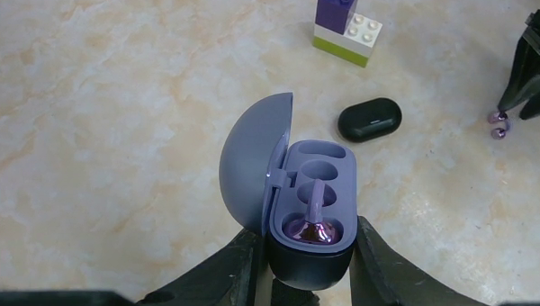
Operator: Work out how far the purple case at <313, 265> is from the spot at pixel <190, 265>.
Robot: 27.6 centimeters
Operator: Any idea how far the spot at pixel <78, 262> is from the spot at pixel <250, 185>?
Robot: 31.4 centimeters
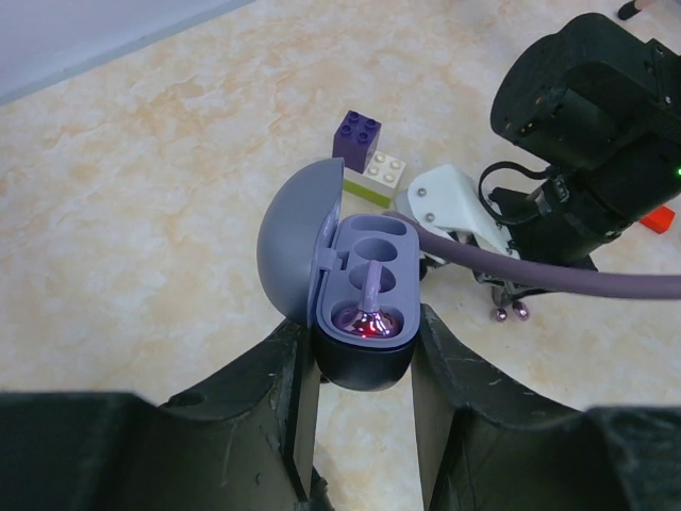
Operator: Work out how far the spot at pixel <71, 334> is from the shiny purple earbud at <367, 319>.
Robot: 36.1 centimeters
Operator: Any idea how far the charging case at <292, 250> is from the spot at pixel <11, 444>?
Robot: 8.9 centimeters
